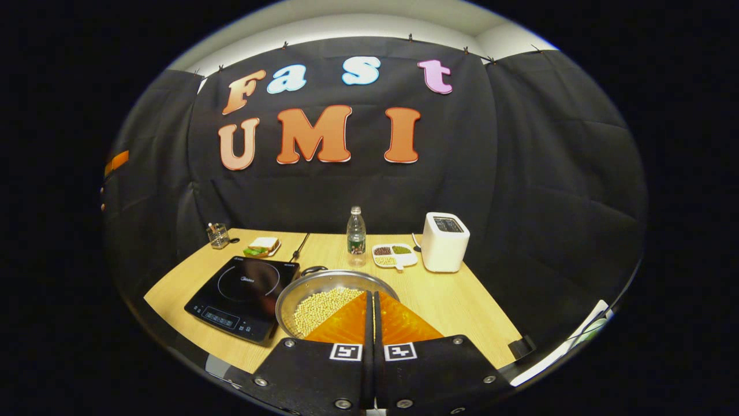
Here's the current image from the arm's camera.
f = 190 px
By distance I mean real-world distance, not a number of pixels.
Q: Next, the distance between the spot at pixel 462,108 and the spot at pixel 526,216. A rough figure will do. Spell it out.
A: Sixty-seven centimetres
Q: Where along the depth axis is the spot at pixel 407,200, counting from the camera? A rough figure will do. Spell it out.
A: Eighty-six centimetres
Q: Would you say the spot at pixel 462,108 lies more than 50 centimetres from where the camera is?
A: Yes
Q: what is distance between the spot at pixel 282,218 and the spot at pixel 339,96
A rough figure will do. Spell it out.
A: Seventy-three centimetres
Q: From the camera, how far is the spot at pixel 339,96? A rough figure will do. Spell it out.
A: Sixty-eight centimetres
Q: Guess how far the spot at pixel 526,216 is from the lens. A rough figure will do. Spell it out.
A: Sixty-one centimetres
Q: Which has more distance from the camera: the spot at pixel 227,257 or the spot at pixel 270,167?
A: The spot at pixel 270,167
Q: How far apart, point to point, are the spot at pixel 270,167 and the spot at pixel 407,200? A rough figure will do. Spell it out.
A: Sixty-eight centimetres
